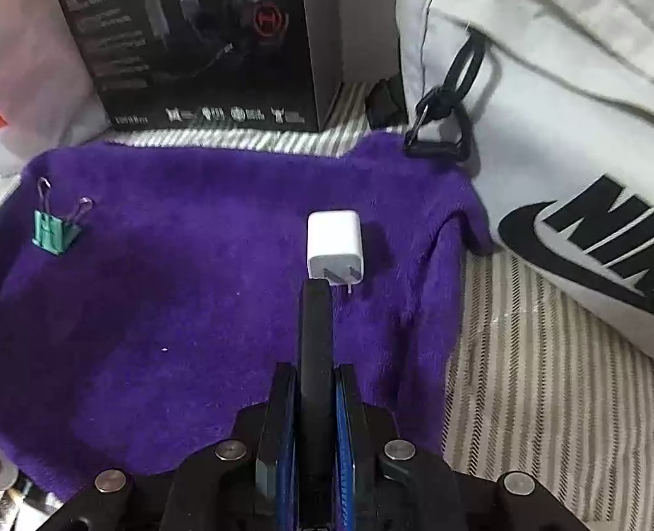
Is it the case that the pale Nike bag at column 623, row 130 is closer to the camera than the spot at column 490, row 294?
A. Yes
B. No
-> A. Yes
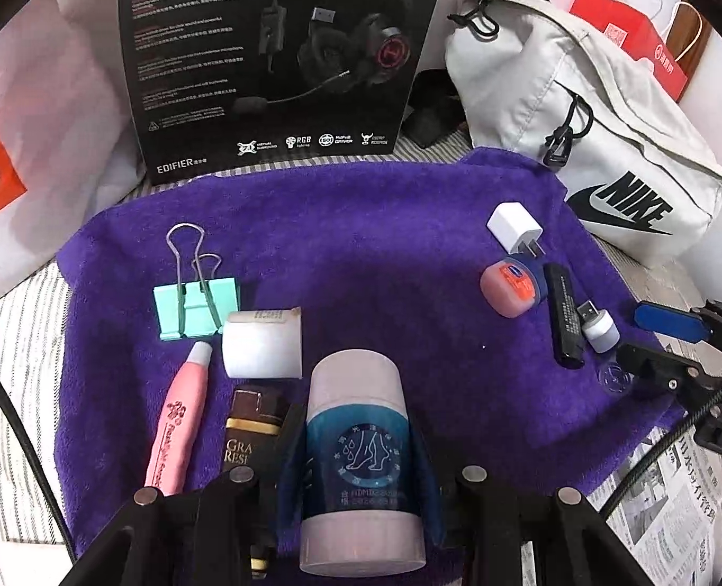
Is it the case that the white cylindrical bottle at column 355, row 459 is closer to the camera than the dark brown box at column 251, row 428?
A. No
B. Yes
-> B. Yes
